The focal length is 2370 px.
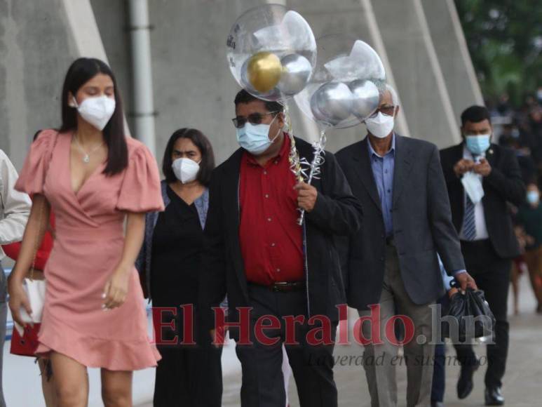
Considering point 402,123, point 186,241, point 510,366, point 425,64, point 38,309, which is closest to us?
point 38,309

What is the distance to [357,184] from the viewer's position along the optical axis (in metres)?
15.0

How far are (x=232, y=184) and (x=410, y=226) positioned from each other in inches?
98.4

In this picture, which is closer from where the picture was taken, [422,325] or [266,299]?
[266,299]

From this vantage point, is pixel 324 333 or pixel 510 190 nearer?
pixel 324 333

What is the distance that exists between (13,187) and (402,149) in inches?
135

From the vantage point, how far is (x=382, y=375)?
48.6ft

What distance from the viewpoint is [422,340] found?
15.0 m

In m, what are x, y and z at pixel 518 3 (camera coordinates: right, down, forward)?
(5.17, -4.17, 49.48)

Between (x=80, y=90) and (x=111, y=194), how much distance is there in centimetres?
50

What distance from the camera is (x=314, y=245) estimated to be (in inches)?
482

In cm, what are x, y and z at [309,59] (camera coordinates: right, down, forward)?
(20, -76, 1248)

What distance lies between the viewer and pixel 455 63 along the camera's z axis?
138 ft

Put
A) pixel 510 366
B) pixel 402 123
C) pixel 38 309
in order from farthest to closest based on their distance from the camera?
1. pixel 402 123
2. pixel 510 366
3. pixel 38 309

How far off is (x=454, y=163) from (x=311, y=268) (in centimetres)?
578

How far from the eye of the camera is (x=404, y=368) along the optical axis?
21348 mm

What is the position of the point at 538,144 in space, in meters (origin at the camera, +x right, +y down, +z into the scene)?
(4.93, -1.09, 43.61)

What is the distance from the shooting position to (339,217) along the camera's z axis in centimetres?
1221

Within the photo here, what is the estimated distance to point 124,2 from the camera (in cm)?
2331

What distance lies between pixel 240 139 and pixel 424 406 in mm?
3419

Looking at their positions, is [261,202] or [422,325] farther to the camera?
[422,325]

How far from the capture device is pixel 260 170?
12467 mm

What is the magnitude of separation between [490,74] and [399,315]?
39.4 m
